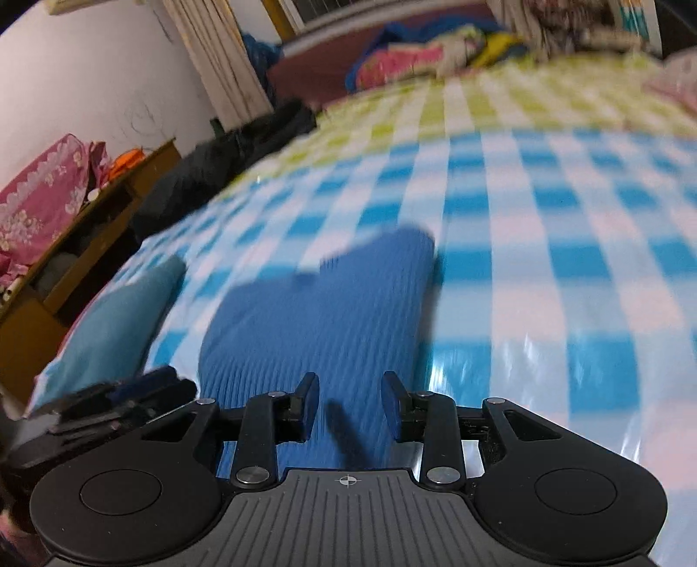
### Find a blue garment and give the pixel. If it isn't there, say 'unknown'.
(322, 314)

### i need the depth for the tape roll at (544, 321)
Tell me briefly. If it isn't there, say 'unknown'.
unknown

